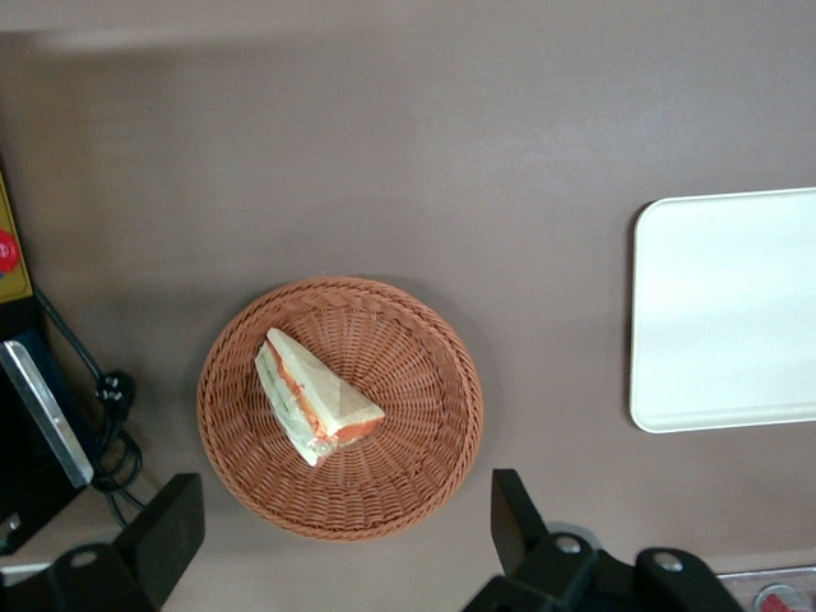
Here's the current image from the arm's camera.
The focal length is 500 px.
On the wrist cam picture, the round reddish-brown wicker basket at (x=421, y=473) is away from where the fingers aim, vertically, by 19.0cm down.
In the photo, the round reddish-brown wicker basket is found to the right of the gripper.
